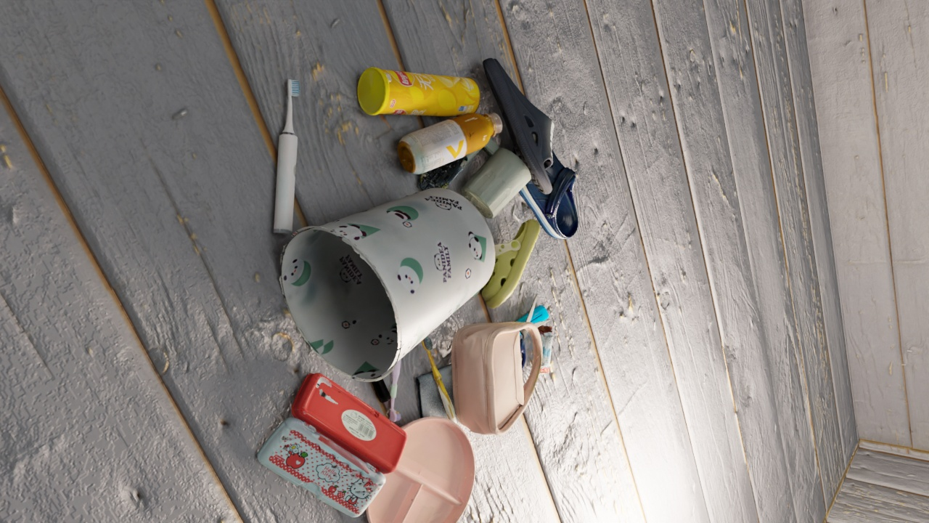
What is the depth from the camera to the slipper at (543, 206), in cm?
132.7
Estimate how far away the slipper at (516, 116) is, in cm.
120.7
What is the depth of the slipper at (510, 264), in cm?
125.1
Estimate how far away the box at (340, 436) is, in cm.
99.6
